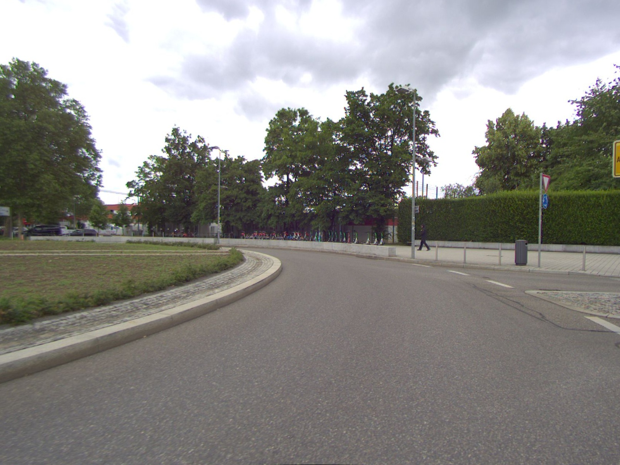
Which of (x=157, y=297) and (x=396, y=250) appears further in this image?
(x=396, y=250)

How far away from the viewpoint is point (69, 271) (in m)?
8.65

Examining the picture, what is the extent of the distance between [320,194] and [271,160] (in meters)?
6.31

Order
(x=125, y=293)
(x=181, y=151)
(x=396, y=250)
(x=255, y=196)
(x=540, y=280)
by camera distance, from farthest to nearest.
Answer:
(x=181, y=151)
(x=255, y=196)
(x=396, y=250)
(x=540, y=280)
(x=125, y=293)

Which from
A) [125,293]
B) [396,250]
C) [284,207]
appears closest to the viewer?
[125,293]

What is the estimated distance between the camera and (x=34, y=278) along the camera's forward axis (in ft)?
25.3

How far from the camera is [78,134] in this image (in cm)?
5069

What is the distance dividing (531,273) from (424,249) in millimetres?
10765

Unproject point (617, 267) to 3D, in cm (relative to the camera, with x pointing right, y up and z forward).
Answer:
(1204, -131, 1466)

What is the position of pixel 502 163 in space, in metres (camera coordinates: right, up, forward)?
(20.36, 7.01, 39.89)

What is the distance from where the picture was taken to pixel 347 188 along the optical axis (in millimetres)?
34648

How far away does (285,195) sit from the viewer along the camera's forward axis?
45972 mm

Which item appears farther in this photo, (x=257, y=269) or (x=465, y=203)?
(x=465, y=203)

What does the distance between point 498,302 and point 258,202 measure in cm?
4075

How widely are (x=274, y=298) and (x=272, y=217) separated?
1440 inches

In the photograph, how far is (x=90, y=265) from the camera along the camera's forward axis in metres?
9.79

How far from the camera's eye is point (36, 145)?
153 ft

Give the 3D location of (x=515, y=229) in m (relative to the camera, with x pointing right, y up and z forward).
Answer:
(14.81, 0.19, 27.16)

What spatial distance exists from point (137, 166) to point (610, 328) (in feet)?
221

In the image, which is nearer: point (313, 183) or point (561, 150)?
point (561, 150)

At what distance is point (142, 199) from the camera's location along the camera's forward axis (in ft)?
207

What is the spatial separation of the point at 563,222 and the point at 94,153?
195 ft

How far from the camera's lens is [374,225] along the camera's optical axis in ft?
125
